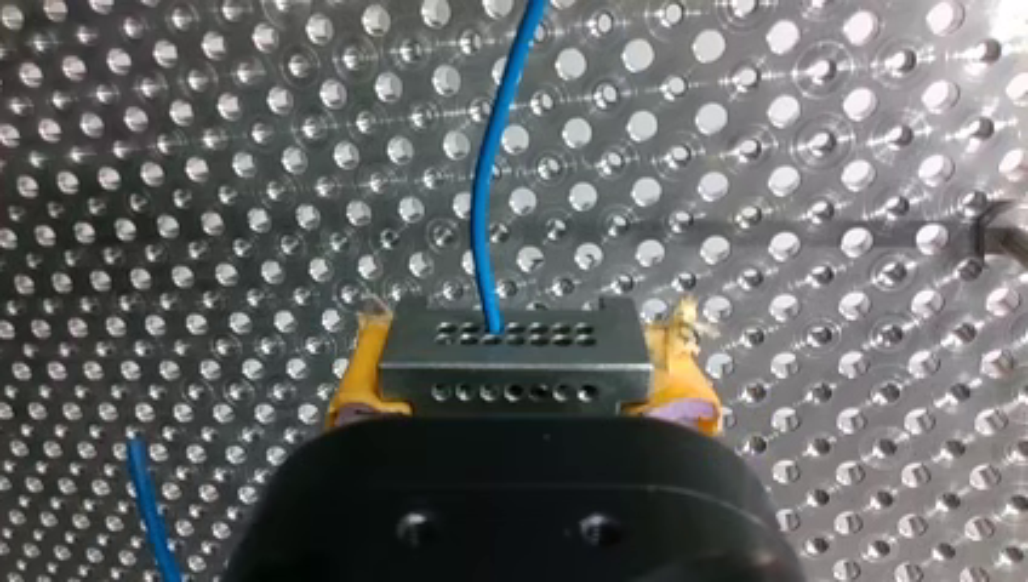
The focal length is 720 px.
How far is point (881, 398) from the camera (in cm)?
23.3
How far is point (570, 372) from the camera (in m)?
0.115
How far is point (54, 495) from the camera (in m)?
0.352
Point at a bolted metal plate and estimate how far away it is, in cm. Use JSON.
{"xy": [764, 149], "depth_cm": 21.4}
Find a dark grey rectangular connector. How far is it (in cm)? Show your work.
Pixel: (566, 362)
Edge pixels: (384, 356), (648, 356)
Span in pixels = 648 - 384 = 264 px
True span ~ 4.3 cm
Distance from the camera = focal length * true span / span in pixels = 720 * 4.3 / 264 = 11.7 cm
